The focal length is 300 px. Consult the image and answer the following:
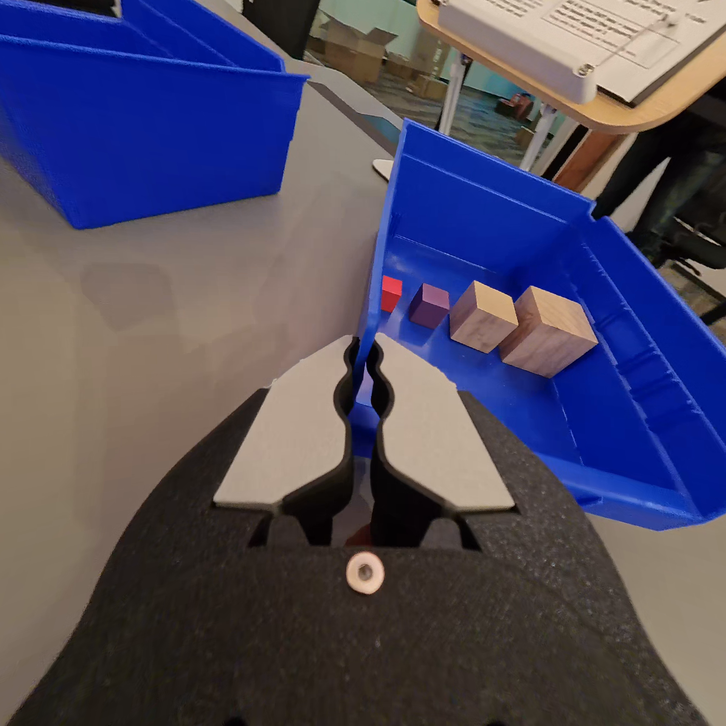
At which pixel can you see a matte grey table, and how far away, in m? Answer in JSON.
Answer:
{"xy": [177, 294], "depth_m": 0.210}

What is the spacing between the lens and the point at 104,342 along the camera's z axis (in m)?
0.174

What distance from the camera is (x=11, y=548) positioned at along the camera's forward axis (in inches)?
4.57

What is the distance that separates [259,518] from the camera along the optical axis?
0.199ft

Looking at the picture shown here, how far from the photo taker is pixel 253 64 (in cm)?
27.4

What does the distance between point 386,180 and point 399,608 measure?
1.653 feet

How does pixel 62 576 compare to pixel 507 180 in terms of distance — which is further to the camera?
pixel 507 180

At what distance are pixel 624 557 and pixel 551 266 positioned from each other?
0.862 ft

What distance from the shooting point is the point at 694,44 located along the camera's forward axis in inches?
10.42

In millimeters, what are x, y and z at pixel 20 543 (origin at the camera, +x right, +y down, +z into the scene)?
(-132, 70, 117)

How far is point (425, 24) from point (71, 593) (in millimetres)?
592

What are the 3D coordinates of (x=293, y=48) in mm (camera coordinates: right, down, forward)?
(-246, -1116, 1081)

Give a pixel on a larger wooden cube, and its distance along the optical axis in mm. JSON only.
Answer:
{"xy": [548, 331], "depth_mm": 235}

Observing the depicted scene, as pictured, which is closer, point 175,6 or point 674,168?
point 175,6

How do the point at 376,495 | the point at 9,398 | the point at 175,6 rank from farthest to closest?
the point at 175,6 > the point at 9,398 > the point at 376,495

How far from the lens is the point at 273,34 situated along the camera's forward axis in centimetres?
114.0

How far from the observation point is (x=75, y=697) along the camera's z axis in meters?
0.038

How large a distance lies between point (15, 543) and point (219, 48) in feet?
1.329

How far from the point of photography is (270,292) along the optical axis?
24.0cm
